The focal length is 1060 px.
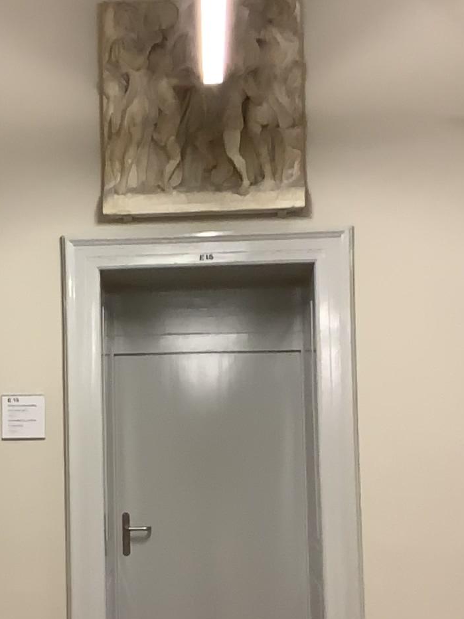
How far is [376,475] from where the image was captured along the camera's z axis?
196 inches

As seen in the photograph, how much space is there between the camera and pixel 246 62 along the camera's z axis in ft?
14.4

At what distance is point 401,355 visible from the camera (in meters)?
5.04

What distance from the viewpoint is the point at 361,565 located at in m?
4.93

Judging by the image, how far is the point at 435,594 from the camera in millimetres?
4926

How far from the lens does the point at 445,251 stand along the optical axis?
509cm
